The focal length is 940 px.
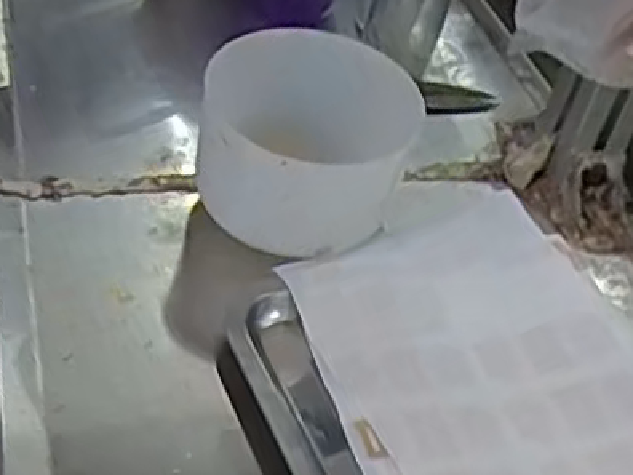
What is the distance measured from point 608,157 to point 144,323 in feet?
1.009

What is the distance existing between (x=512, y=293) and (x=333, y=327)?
0.108 meters

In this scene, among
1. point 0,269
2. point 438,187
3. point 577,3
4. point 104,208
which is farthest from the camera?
point 438,187

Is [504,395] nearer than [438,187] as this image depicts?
Yes

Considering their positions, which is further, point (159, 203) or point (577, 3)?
point (159, 203)

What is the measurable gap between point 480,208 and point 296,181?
0.143 meters

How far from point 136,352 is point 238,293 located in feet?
0.212

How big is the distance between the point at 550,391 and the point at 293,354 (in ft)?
0.442

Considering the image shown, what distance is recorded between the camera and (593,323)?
53.0 cm

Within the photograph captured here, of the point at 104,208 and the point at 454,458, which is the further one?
the point at 104,208

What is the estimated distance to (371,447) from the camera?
0.460 meters

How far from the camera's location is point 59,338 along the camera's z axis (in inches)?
18.56

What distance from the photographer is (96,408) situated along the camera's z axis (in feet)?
1.476

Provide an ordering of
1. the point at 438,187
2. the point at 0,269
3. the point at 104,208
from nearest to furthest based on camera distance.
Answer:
the point at 0,269
the point at 104,208
the point at 438,187

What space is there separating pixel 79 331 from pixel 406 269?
0.186 metres

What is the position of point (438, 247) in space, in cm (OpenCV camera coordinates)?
(7.0, 0.6, 55.8)

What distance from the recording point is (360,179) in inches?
19.53

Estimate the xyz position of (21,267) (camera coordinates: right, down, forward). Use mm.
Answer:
(-160, 16, 500)

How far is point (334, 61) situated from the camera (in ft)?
1.753

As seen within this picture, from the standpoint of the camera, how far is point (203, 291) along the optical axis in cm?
51.9

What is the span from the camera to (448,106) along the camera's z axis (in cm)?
68.1

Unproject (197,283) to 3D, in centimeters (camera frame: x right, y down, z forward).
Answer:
(-6.7, 2.6, 52.8)

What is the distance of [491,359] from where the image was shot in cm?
51.1
